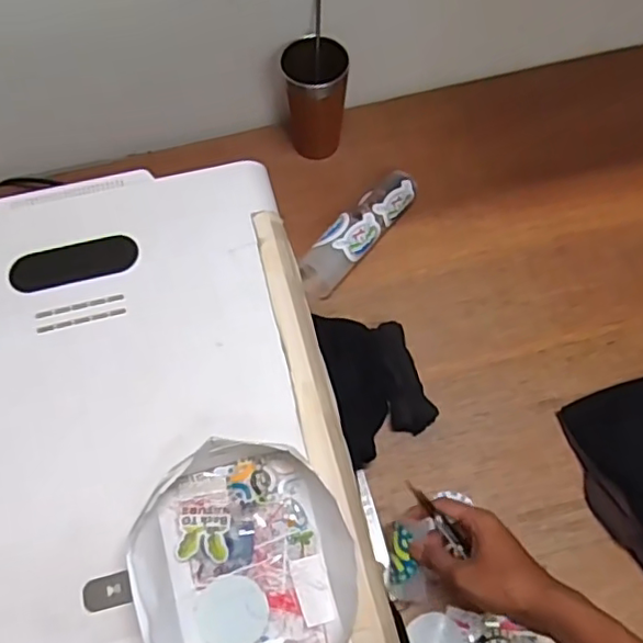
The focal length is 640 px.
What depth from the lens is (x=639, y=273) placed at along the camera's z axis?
0.830 metres

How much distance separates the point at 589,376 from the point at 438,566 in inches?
12.68

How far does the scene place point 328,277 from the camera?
0.786 m

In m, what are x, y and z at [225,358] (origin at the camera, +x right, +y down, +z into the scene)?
(-0.088, 0.034, 0.587)

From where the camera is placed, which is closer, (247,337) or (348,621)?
(348,621)

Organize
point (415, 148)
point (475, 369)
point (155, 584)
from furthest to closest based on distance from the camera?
point (415, 148)
point (475, 369)
point (155, 584)

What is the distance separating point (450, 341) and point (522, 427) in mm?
128

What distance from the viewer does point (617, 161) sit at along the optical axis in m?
0.891

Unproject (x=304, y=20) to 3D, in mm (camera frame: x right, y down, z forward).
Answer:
(-21, -371, 791)

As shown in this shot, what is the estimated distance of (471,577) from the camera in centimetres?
55.1

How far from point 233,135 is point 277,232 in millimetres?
330

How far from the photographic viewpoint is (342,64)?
0.789 metres

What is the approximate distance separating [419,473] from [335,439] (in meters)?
0.188

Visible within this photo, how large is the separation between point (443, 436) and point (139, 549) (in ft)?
1.222

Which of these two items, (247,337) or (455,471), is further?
(455,471)

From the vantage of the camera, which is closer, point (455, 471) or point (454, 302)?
point (455, 471)

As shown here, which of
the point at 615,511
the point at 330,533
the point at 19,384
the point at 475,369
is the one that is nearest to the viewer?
the point at 330,533

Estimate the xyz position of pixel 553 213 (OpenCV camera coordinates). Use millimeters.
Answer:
(310, -144, 858)

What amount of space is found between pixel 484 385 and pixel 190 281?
0.362m

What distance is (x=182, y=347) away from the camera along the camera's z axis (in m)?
0.591

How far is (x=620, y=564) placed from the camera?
0.671 metres

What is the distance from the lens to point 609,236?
85.1 centimetres

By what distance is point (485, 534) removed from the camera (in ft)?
1.854
